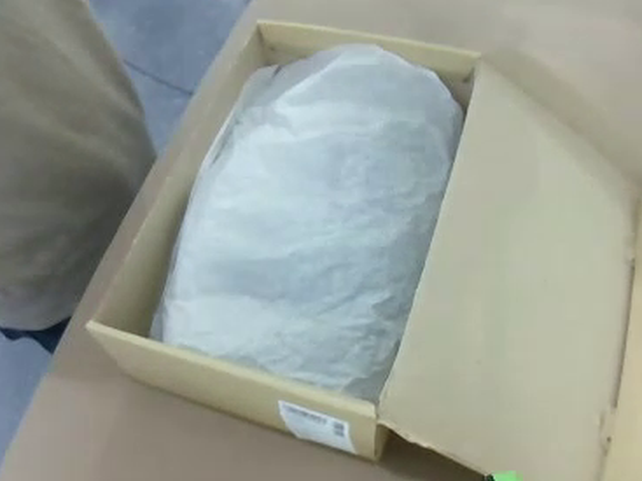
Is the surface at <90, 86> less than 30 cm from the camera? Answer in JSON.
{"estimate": false}
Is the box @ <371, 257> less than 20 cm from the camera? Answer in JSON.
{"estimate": false}
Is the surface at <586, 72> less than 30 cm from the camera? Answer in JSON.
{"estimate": false}
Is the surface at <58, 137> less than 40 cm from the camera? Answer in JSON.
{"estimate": false}
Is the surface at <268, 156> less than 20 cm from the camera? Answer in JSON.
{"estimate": false}
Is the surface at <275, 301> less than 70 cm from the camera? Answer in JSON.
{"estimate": true}
